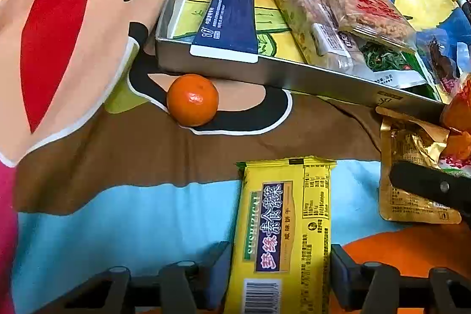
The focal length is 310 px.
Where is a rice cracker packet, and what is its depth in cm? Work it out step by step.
Location: (278, 285)
Edge pixels: (234, 244), (329, 248)
Size in the image = sqrt((329 - 234)**2 + (248 - 244)**2) = 95 px
Real size ~ 4.2 cm
Depth = focal length * real size / size in the image = 310 * 4.2 / 95 = 13.7 cm
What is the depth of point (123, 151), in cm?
15.4
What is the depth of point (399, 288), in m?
0.084
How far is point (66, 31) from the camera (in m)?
0.169
